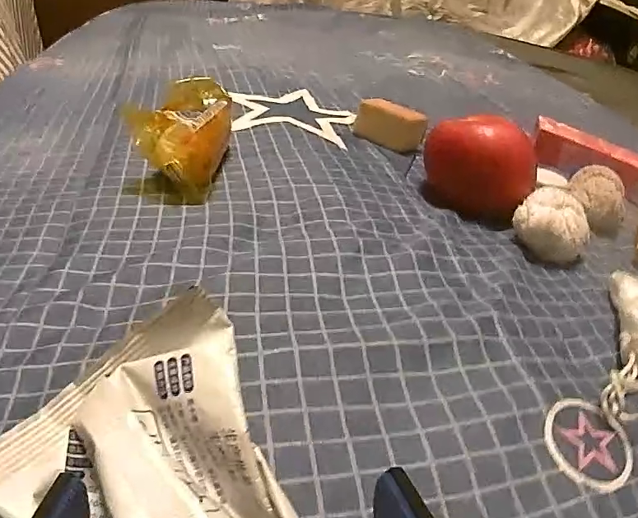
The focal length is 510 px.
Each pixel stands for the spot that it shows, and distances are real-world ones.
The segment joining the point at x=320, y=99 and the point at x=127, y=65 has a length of 10.0 in.
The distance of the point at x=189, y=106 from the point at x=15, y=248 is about 5.8 in.
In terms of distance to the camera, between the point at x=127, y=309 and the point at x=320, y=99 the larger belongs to the point at x=320, y=99.
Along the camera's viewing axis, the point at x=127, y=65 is 21.8 in out.
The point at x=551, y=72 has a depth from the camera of 38.4 in.
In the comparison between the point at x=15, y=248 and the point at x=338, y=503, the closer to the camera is the point at x=338, y=503.
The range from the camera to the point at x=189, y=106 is 12.5 in.
